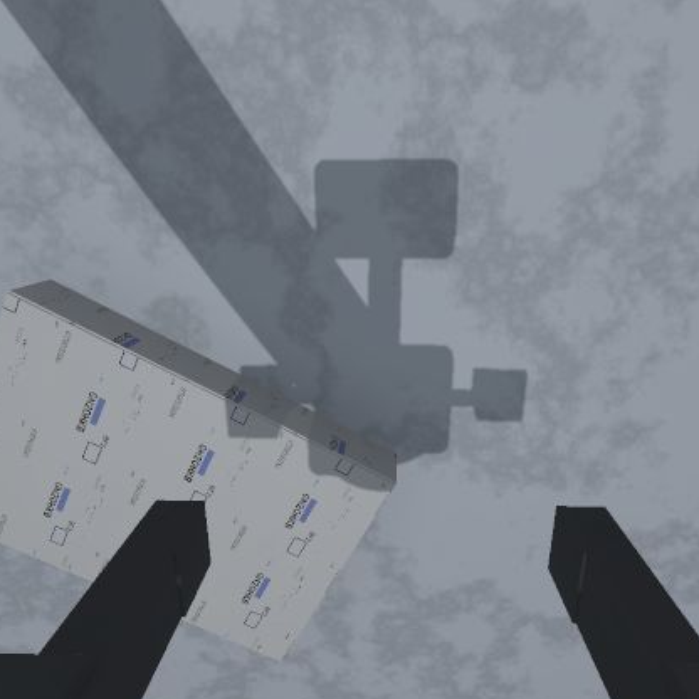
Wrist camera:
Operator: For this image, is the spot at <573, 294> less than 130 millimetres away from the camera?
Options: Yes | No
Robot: No
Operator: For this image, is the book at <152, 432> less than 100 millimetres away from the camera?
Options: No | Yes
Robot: No
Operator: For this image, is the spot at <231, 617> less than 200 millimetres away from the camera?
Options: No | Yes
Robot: No
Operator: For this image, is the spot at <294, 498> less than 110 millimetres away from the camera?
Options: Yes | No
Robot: No
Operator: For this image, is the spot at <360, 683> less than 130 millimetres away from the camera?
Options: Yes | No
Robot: No
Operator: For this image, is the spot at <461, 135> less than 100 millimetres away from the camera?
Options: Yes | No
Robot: No
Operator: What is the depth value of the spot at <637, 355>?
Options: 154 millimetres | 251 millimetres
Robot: 251 millimetres
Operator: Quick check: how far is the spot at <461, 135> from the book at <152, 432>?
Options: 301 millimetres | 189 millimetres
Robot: 189 millimetres
